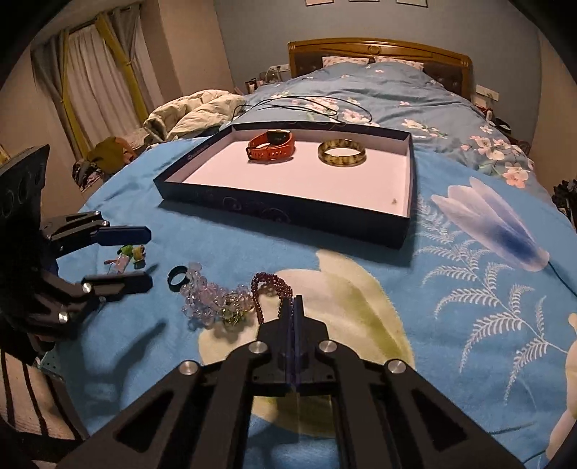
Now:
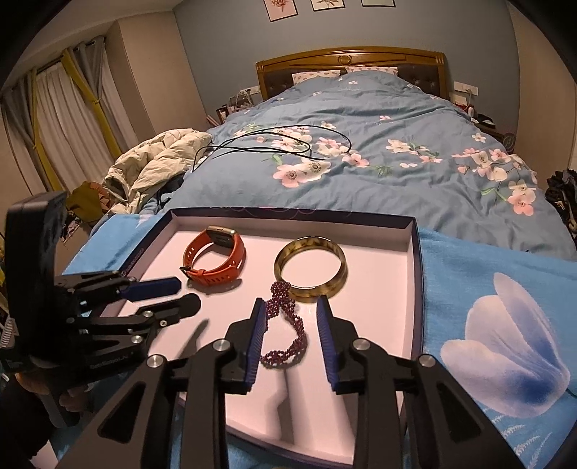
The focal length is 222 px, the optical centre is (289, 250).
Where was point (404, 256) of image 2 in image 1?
[404, 157]
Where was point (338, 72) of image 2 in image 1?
[367, 60]
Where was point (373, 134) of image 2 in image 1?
[392, 113]
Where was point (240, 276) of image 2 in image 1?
[292, 156]
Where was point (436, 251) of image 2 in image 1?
[426, 158]
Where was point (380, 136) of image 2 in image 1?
[398, 116]
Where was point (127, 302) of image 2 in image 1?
[188, 179]
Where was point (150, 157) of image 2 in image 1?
[189, 109]
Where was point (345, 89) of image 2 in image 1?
[371, 76]
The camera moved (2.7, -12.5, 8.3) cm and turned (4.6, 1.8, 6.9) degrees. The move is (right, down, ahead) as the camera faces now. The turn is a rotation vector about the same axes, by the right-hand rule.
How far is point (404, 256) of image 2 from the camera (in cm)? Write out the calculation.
Same point in image 1: (404, 157)
Lens distortion: too large to triangulate
Depth by eye ≈ 17.8 cm
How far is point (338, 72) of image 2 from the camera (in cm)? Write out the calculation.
Same point in image 1: (367, 60)
Lens distortion: too large to triangulate
Depth by eye ≈ 141.4 cm
